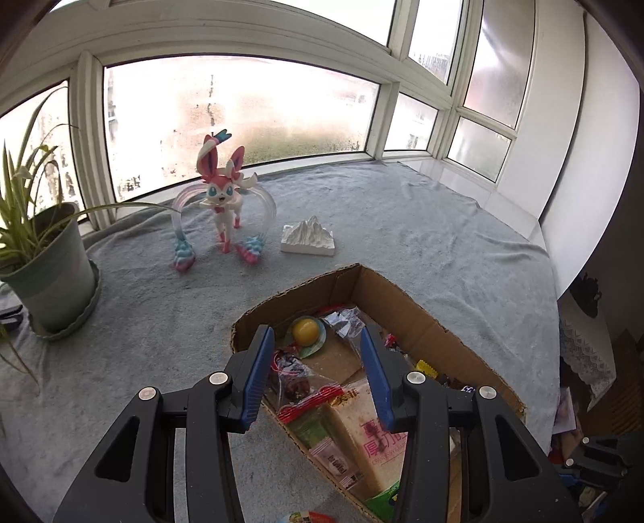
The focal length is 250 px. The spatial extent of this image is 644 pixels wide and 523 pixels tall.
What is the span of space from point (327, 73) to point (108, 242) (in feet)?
2.193

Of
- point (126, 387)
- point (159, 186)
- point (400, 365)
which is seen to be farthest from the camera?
point (159, 186)

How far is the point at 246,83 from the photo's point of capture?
416mm

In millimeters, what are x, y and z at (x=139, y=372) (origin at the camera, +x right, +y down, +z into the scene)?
(-183, 109, 190)

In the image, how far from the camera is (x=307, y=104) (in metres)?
0.569

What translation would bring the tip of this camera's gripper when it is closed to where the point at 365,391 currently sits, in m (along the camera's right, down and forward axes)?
(0.039, 0.066, 0.051)

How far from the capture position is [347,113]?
692 mm

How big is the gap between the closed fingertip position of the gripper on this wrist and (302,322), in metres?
0.114

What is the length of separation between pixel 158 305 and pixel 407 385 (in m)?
0.293

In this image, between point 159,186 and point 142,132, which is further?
point 159,186

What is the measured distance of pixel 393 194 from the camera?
63.6 centimetres

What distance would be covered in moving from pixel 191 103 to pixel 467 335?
24.67 inches

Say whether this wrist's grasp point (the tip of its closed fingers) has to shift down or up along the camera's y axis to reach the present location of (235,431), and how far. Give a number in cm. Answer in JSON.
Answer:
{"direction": "down", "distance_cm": 1.9}

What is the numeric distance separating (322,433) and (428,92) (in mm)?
1234

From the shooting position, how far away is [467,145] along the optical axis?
117.2 cm

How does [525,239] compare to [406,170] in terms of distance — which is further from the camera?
[406,170]

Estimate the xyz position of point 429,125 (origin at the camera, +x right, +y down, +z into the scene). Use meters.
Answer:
(0.637, -0.809, 1.138)

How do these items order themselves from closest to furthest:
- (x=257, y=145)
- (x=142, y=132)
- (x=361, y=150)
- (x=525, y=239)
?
(x=142, y=132), (x=257, y=145), (x=525, y=239), (x=361, y=150)

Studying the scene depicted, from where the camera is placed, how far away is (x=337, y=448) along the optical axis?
166 mm

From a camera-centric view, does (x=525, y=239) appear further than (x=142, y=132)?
Yes

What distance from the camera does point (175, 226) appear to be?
0.310 m

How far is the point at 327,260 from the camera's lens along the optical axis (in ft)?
1.227

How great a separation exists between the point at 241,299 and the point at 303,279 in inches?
3.50

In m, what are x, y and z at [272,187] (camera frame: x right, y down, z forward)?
(-0.104, -0.184, 0.546)

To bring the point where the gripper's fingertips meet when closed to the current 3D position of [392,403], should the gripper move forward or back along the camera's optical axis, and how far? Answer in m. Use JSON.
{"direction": "back", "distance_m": 0.064}

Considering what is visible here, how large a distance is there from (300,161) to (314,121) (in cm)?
12.8

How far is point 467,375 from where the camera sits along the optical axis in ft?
0.668
